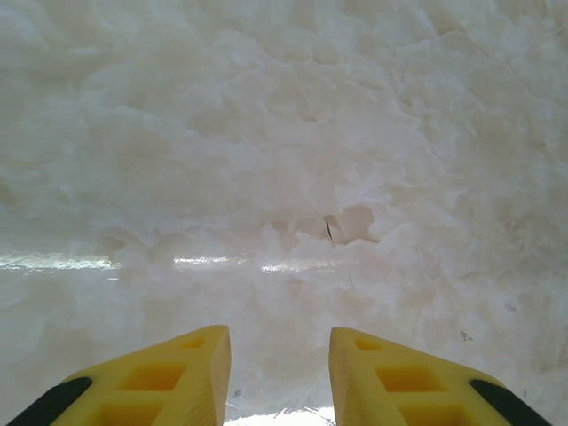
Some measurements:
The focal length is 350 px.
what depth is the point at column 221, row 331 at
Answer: 8.5 cm.
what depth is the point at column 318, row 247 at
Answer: 22.7 cm.
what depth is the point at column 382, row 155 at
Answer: 25.2 cm.
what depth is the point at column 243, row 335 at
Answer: 20.5 cm.
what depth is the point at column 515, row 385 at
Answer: 27.5 cm.
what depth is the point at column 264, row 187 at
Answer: 21.8 cm.
